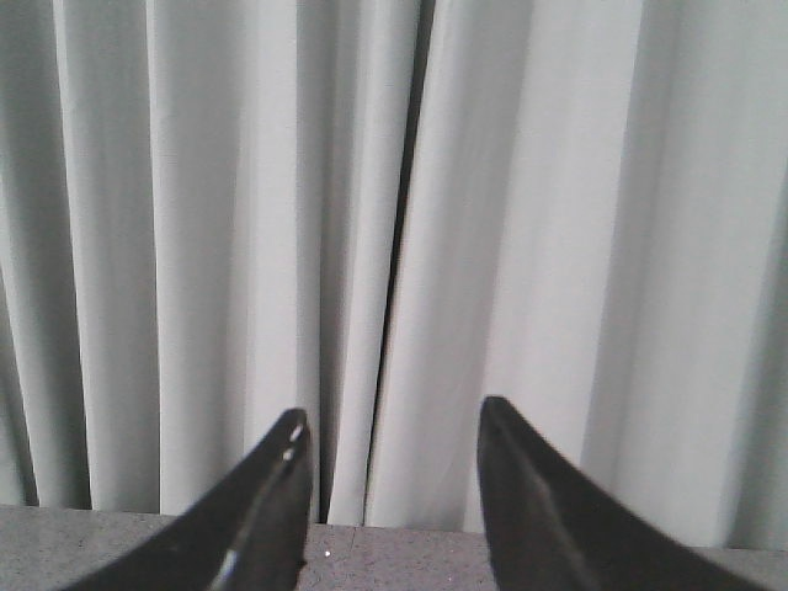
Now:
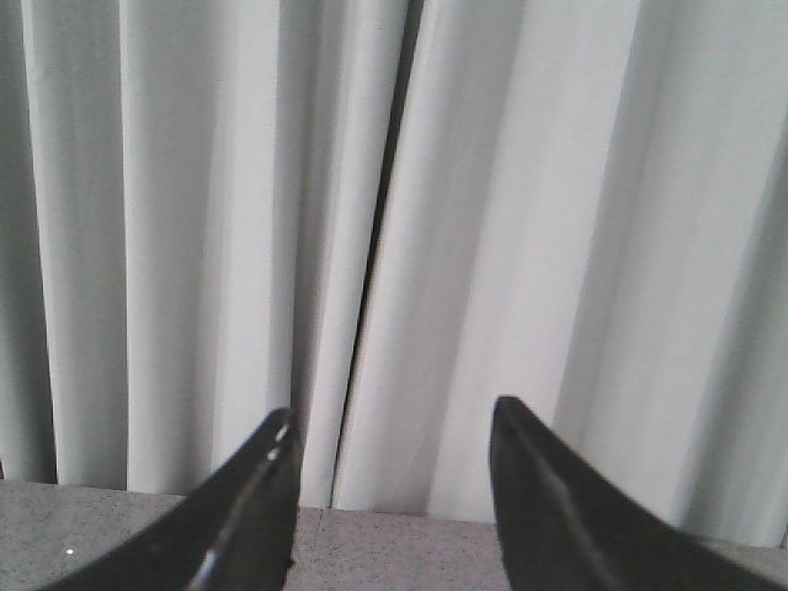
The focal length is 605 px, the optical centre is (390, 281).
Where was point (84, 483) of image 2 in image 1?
[118, 508]
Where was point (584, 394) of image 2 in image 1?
[618, 397]
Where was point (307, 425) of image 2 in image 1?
[337, 437]
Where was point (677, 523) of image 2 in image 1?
[727, 531]
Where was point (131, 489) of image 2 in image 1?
[164, 512]
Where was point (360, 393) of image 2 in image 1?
[388, 402]
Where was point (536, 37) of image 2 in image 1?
[545, 38]
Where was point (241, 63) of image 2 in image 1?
[262, 80]
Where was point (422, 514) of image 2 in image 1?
[458, 529]
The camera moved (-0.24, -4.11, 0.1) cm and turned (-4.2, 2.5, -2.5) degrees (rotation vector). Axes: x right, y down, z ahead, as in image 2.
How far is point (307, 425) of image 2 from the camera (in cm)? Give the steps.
In image 1: (337, 437)
Lens distortion: small
Without the rotation = (337, 437) rotated by (4.2, -2.5, 2.5) degrees = (306, 388)
Disparity in y = 388 − 425 = -37 px
Pixels from centre = 388 − 281 = 107 px
Depth = (focal length × move down − pixels from centre × move ahead) ÷ disparity = (605 × (-4.11) − 107 × 0.1) ÷ (-37) = (-2486.55 − 10.7) ÷ (-37) = -2497.25 ÷ (-37) = 67.5 cm
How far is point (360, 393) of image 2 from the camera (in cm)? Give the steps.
In image 1: (388, 402)
Lens distortion: small
Without the rotation = (388, 402) rotated by (4.2, -2.5, 2.5) degrees = (357, 356)
Disparity in y = 356 − 393 = -37 px
Pixels from centre = 356 − 281 = 75 px
Depth = (focal length × move down − pixels from centre × move ahead) ÷ disparity = (605 × (-4.11) − 75 × 0.1) ÷ (-37) = (-2486.55 − 7.5) ÷ (-37) = -2494.05 ÷ (-37) = 67.4 cm
